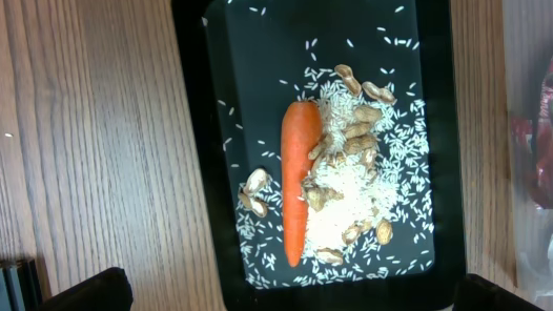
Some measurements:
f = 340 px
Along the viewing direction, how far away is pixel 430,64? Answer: Roughly 263mm.
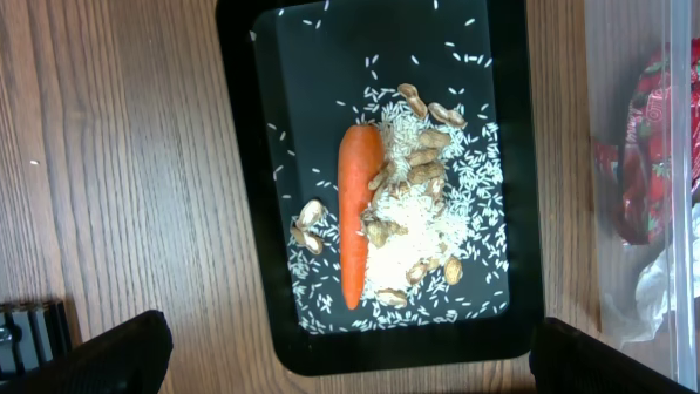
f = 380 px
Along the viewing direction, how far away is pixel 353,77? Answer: Roughly 273mm.
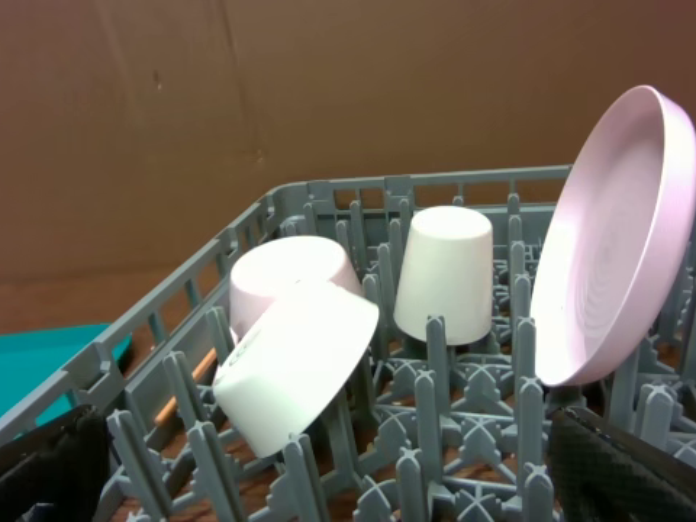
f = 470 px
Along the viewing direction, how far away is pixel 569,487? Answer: Roughly 89mm.
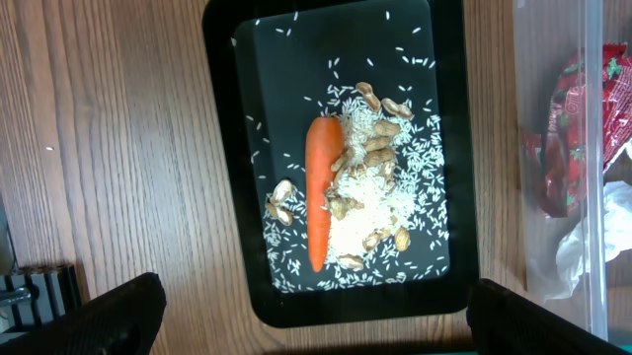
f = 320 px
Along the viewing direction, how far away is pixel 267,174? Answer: Roughly 287mm.
